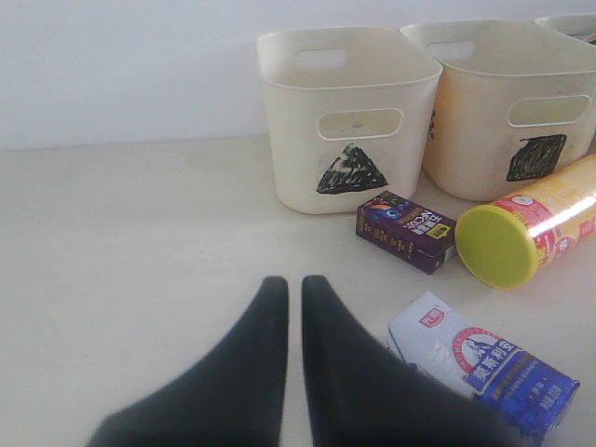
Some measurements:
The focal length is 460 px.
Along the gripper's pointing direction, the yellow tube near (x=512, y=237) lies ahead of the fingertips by 20.8 cm.
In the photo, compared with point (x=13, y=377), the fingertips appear higher.
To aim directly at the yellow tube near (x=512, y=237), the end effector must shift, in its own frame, down.
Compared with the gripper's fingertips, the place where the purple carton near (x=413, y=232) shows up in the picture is higher.
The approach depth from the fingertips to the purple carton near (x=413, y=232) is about 26.4 cm.
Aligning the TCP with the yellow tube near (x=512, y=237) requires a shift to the right.
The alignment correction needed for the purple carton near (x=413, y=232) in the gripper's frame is 10.0 cm to the right and 9.2 cm down.
